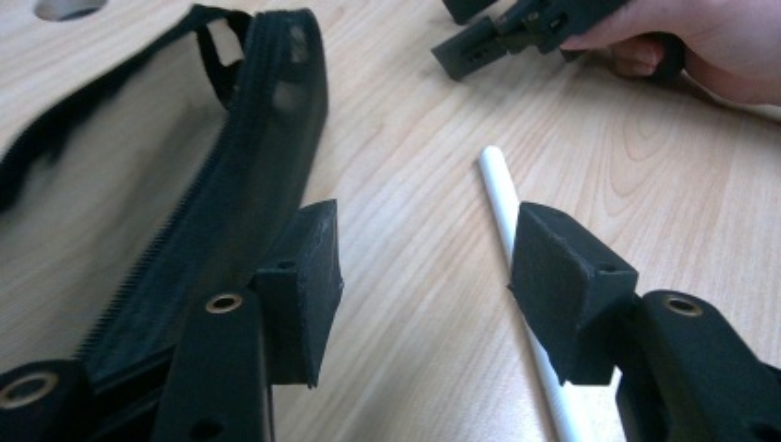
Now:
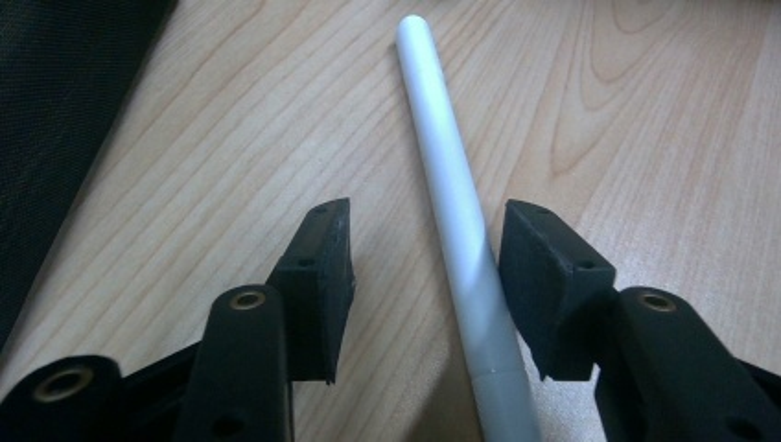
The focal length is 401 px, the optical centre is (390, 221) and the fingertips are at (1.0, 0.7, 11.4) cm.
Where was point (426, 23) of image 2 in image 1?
[500, 149]
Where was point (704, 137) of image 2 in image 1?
[690, 238]
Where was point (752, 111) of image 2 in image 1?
[722, 221]
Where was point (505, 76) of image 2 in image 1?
[553, 188]
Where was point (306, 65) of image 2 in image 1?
[417, 173]
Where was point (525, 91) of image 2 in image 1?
[567, 199]
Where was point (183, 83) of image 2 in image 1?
[334, 182]
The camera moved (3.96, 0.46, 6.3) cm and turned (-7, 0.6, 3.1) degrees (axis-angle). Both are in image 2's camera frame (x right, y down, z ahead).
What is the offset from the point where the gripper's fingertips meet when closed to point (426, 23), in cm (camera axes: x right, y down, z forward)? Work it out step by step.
Match in image 1: (500, 149)
Lens distortion: small
Corrected for the turn = (500, 149) rotated by (7, -0.6, -3.1) degrees = (493, 91)
Parallax in y = 91 - 23 = 68 px
Pixels from centre = 91 - 221 = -130 px
Depth = (focal length * move down - pixels from centre * move ahead) / parallax = (401 * 0.46 - (-130) * 6.3) / 68 = (184.46 - (-819)) / 68 = 1003.46 / 68 = 14.8 cm
Right of the camera = (x - centre x) * depth / focal length = (426 - 390) * 14.8 / 401 = 1.3 cm
Down from the camera = (y - centre y) * depth / focal length = (23 - 221) * 14.8 / 401 = -7.3 cm
From the fingertips = (right, down, depth) - fingertips = (1.3, -7.3, 14.8) - (1.0, 0.7, 11.4) = (0.3, -8.0, 3.4) cm
Between the fingers? no
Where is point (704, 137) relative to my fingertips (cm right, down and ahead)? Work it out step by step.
Match in image 1: (690, 238)
Lens distortion: small
Corrected for the turn = (690, 238) rotated by (7, -0.6, -3.1) degrees = (684, 173)
Parallax in y = 173 - 137 = 36 px
Pixels from centre = 173 - 221 = -48 px
Depth = (focal length * move down - pixels from centre * move ahead) / parallax = (401 * 0.46 - (-48) * 6.3) / 36 = (184.46 - (-302.4)) / 36 = 486.86 / 36 = 13.5 cm
Right of the camera = (x - centre x) * depth / focal length = (704 - 390) * 13.5 / 401 = 10.6 cm
Down from the camera = (y - centre y) * depth / focal length = (137 - 221) * 13.5 / 401 = -2.8 cm
From the fingertips = (right, down, depth) - fingertips = (10.6, -2.8, 13.5) - (1.0, 0.7, 11.4) = (9.6, -3.5, 2.1) cm
Between the fingers? no
